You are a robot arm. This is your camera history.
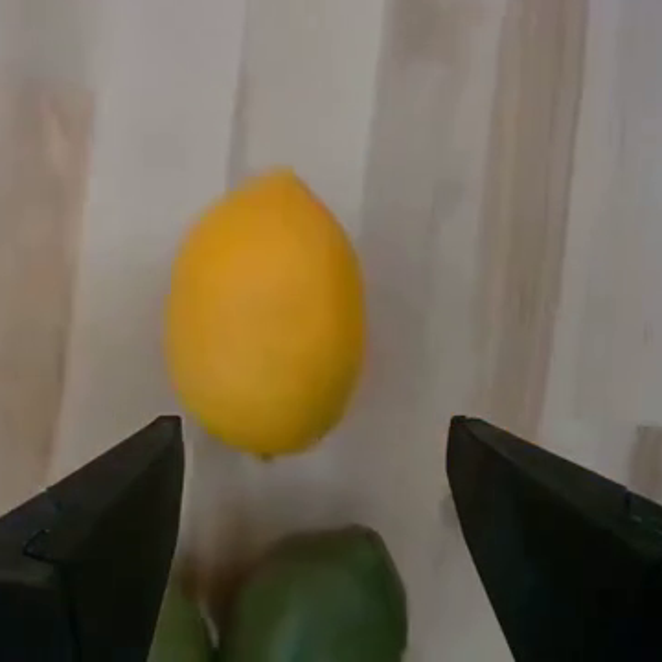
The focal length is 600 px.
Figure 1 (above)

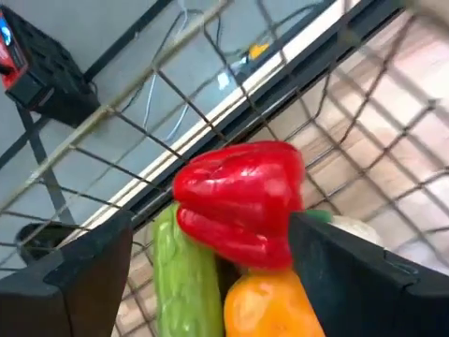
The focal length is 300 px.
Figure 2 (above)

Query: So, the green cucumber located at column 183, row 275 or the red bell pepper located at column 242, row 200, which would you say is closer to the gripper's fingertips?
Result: The red bell pepper
